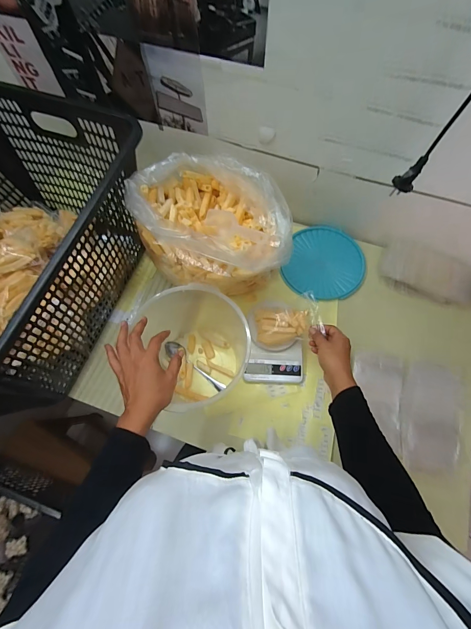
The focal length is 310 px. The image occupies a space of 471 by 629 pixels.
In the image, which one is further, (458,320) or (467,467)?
(458,320)

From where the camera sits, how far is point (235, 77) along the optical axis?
549 millimetres

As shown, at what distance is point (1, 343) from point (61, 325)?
129mm

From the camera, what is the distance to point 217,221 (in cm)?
59.7

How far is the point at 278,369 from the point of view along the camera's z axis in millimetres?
676

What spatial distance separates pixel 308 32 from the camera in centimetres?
46.2

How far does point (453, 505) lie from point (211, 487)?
552 mm

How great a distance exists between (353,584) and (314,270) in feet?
2.139

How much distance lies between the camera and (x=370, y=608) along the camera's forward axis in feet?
0.611

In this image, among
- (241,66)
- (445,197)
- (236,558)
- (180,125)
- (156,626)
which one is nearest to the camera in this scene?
(156,626)

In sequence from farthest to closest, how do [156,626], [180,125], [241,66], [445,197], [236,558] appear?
[180,125]
[445,197]
[241,66]
[236,558]
[156,626]

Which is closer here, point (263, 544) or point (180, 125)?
point (263, 544)

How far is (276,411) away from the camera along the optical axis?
2.157ft

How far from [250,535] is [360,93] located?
2.041 ft

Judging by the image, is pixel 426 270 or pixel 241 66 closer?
pixel 241 66

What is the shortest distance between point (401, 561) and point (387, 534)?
20 millimetres

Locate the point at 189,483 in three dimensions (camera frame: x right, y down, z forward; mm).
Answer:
(-41, 150, 276)

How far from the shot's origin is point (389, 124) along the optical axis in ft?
1.751

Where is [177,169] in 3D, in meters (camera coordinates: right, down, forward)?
(-0.109, -0.270, 0.575)

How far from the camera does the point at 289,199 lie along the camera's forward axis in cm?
77.0

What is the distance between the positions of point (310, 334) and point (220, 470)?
38.3 centimetres

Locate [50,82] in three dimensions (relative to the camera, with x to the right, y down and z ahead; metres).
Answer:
(-0.416, -0.522, 0.698)

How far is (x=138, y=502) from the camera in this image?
0.867 feet
